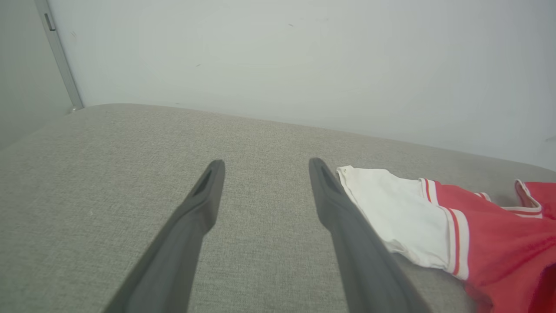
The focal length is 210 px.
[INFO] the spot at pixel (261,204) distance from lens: 0.228 meters
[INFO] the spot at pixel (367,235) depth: 0.065 meters
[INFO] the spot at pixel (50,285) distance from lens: 0.142 meters
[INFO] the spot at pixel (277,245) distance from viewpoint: 0.192 meters
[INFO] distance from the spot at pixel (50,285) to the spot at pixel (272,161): 0.233 meters
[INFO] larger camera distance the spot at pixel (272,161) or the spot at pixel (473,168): the spot at pixel (473,168)
